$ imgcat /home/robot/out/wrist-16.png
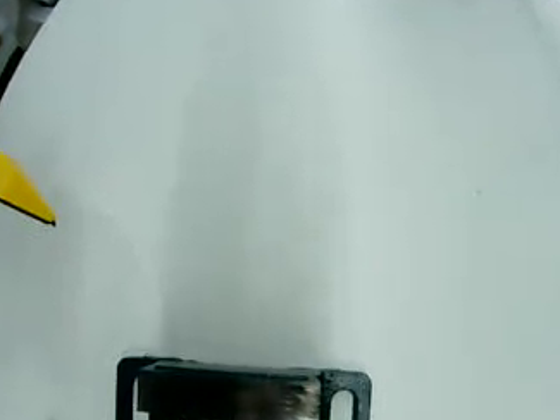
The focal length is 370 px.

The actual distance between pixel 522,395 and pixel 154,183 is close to 0.263 m.
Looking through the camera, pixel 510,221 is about 0.206 m away.
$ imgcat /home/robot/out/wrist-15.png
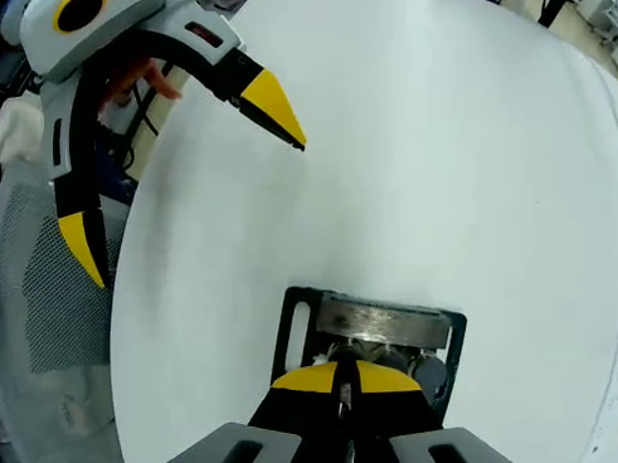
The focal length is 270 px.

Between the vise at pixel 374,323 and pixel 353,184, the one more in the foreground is the vise at pixel 374,323.
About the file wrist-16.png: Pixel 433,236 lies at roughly 0.202 m from the camera.
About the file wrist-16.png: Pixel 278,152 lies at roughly 0.224 m from the camera.
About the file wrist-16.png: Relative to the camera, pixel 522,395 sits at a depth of 0.164 m.
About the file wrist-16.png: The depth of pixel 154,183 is 0.219 m.
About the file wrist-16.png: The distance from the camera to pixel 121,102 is 0.247 m.
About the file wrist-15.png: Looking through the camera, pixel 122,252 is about 0.224 m away.
